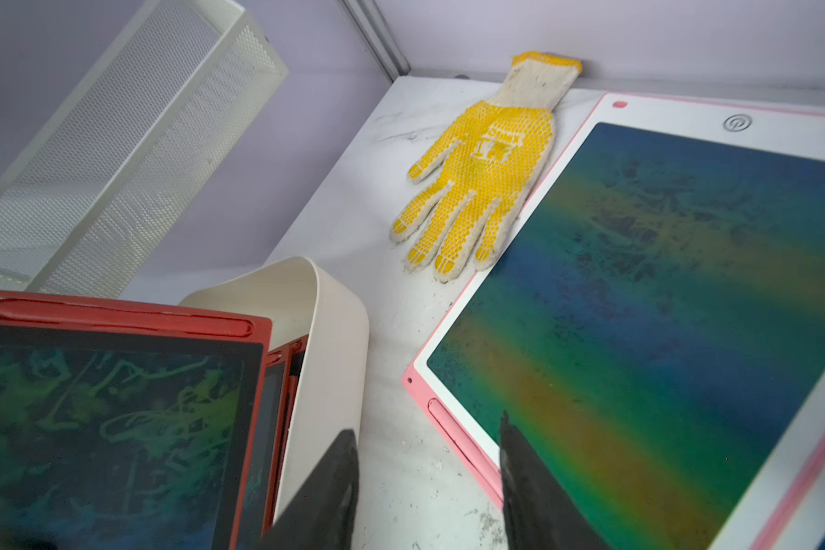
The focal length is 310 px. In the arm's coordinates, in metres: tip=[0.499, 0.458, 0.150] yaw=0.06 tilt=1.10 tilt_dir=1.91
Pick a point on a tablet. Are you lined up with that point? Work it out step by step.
Tablet: at (660, 330)
Going straight down, the gripper lands at: (523, 464)
Offset right in the picture ≈ 0.090 m
Offset up in the picture ≈ 0.062 m
Picture right, in the arm's axes = (cos(yaw), sin(yaw)) = (cos(0.06), sin(0.06)) = (0.998, 0.060)
Picture up, in the arm's axes = (-sin(yaw), cos(yaw)) = (-0.060, 0.998)
Move = offset right × picture right + offset up × picture up = 0.090 × (0.998, 0.060) + 0.062 × (-0.060, 0.998) = (0.086, 0.067) m
Target = tip + move = (0.499, 0.458) + (0.086, 0.067) = (0.585, 0.525) m
Length of the move = √(0.086² + 0.067²) = 0.109 m
Lined up (within 0.02 m)? 0.109 ≥ 0.02, so no
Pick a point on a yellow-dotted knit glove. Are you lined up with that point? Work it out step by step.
Yellow-dotted knit glove: at (495, 145)
Going straight down, the gripper lands at: (523, 464)
Offset right in the picture ≈ 0.018 m (measured in the arm's xy plane; from this camera angle, the point appears left of the landing spot)
Offset up in the picture ≈ 0.246 m
Picture right, in the arm's axes = (cos(yaw), sin(yaw)) = (cos(0.06), sin(0.06)) = (0.998, 0.060)
Picture up, in the arm's axes = (-sin(yaw), cos(yaw)) = (-0.060, 0.998)
Move = offset right × picture right + offset up × picture up = 0.018 × (0.998, 0.060) + 0.246 × (-0.060, 0.998) = (0.003, 0.247) m
Target = tip + move = (0.499, 0.458) + (0.003, 0.247) = (0.502, 0.705) m
Length of the move = √(0.003² + 0.247²) = 0.247 m
Lined up (within 0.02 m)? 0.247 ≥ 0.02, so no
